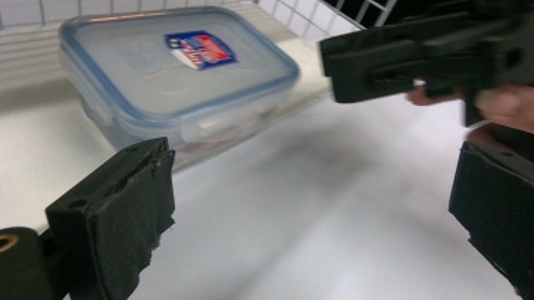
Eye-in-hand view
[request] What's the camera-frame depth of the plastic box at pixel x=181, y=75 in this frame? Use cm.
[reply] I'd estimate 17.1 cm.
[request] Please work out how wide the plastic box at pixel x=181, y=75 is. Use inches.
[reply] I'd put it at 4.9 in.
